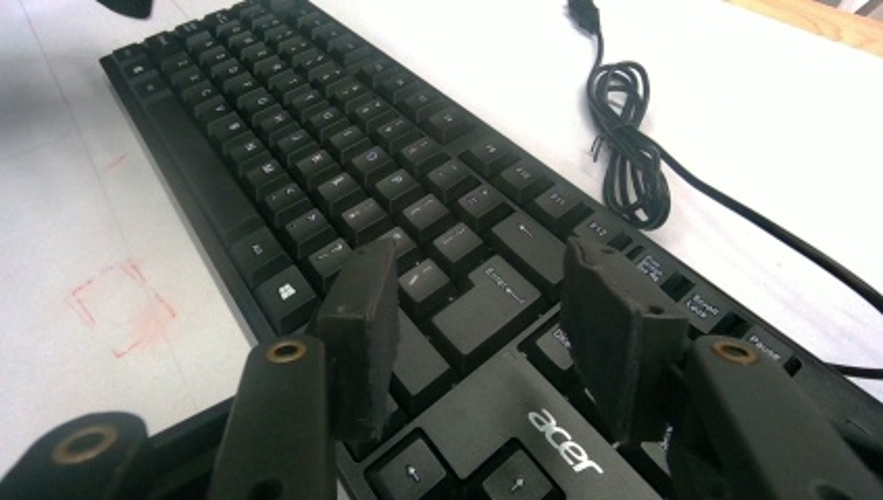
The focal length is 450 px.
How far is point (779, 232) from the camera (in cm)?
12.8
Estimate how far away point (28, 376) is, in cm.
15.9
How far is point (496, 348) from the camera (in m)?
0.141
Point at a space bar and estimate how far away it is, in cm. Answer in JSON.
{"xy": [232, 213], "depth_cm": 17.9}
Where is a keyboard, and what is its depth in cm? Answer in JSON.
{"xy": [319, 155], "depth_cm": 19.3}
